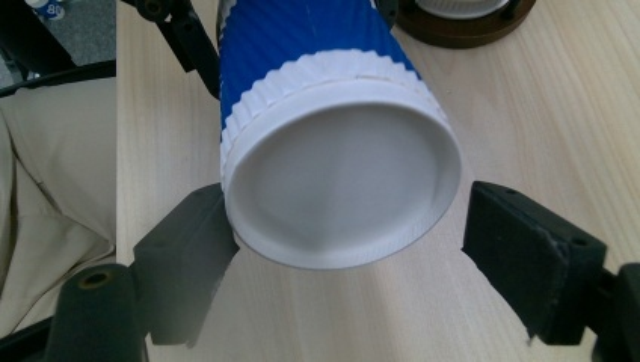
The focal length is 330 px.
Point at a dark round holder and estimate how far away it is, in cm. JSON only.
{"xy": [447, 33], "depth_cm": 22.0}
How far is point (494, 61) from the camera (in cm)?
22.4
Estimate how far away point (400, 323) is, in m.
0.18
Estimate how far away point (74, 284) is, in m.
0.07
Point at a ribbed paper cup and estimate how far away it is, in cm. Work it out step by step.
Location: (340, 162)
Edges: (222, 134), (452, 134)
Size in pixels = 452 - 222 = 230 px
Physical size ≈ 4.3 cm
Depth = focal length · physical size / size in pixels = 330 · 4.3 / 230 = 6.2 cm
